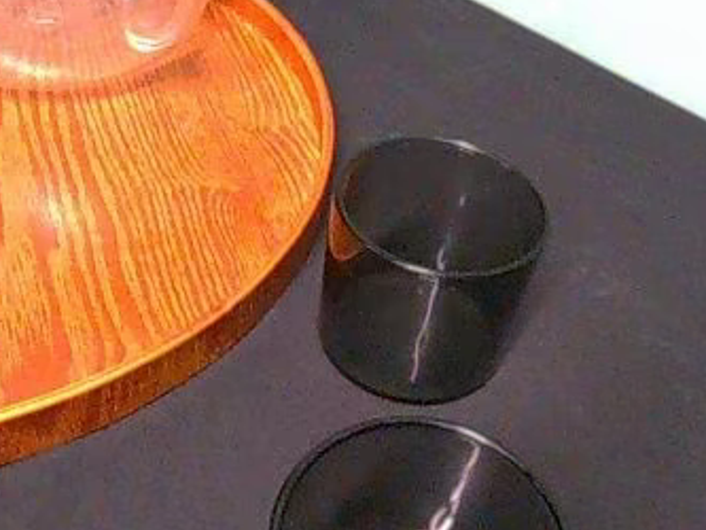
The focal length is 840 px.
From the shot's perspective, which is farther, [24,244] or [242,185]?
[242,185]

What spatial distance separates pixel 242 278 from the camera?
297 millimetres

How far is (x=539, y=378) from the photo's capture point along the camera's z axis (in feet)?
0.917

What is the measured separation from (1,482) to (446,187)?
0.546ft

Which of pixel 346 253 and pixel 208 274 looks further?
pixel 208 274

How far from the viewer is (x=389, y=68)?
0.413 metres

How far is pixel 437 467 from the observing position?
0.209 m

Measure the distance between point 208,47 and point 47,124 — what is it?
9.0 cm

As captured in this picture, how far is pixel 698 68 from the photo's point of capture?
41.5 centimetres

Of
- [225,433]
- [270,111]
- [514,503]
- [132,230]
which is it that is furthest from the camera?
[270,111]

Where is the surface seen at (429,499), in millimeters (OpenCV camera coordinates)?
(20, 62, 215)

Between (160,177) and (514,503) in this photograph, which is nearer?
(514,503)

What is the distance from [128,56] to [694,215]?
242mm

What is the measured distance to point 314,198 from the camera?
0.317 metres

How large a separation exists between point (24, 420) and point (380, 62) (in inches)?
10.08

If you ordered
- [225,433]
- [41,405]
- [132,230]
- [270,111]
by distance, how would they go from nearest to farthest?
[41,405] < [225,433] < [132,230] < [270,111]

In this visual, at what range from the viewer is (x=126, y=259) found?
0.977 ft

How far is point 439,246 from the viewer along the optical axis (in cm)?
30.2

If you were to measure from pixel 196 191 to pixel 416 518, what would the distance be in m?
0.165

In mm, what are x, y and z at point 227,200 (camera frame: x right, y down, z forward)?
(-48, -24, 327)

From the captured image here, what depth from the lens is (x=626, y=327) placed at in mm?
302

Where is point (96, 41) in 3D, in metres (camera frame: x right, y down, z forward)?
(-0.099, -0.086, 0.340)

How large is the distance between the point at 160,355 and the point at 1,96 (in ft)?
0.559
